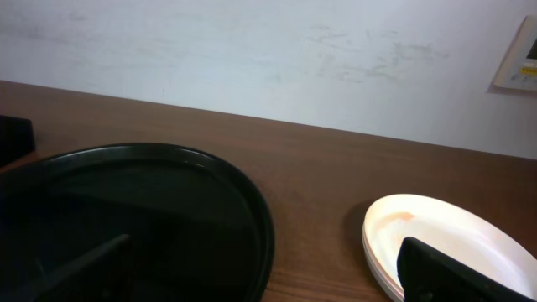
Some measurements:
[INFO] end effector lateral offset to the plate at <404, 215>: right 178 millimeters
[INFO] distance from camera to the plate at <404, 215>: 351 millimeters
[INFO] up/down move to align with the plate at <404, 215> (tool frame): down 152 millimeters
